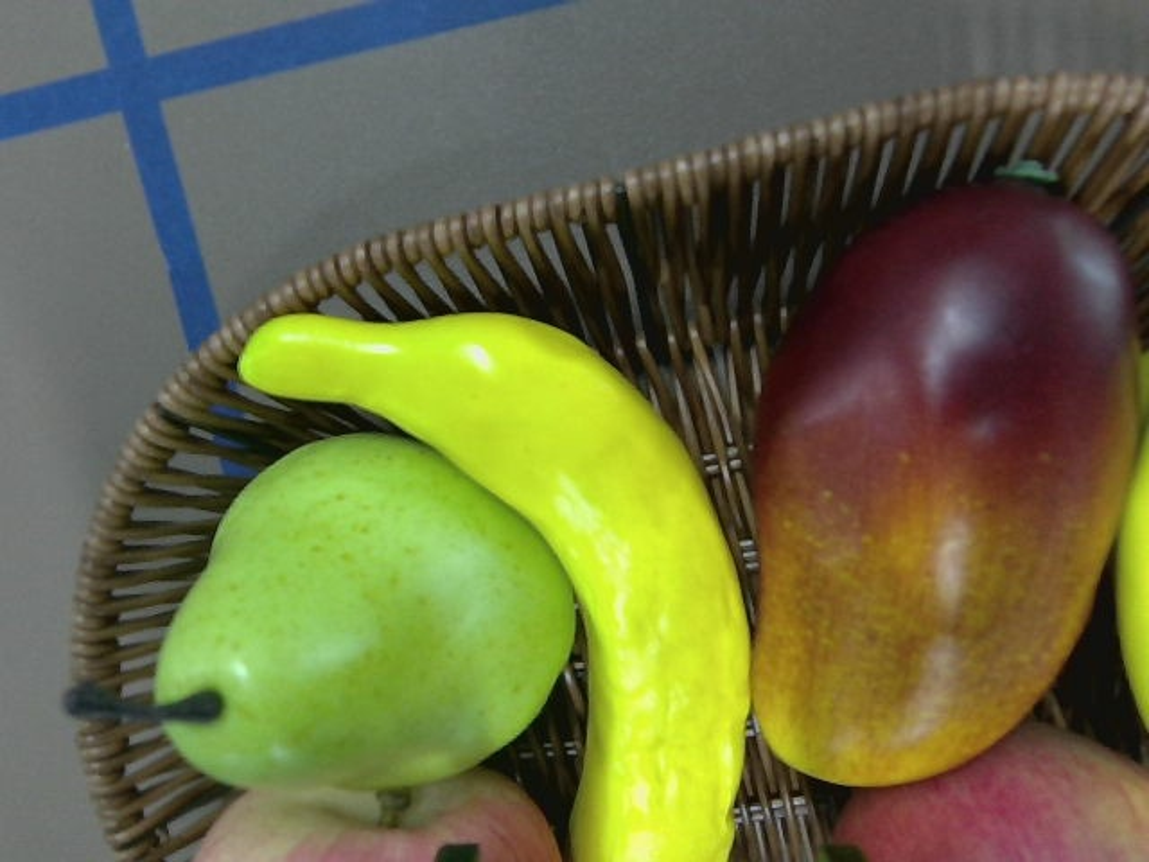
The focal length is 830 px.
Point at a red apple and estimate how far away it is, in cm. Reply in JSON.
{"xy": [476, 807], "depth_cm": 17.6}
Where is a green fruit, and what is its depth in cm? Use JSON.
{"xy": [377, 618], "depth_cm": 14.2}
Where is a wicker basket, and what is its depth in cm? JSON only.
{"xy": [675, 264], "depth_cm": 16.8}
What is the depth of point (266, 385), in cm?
15.9
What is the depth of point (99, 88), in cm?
19.8
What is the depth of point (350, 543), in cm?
14.6
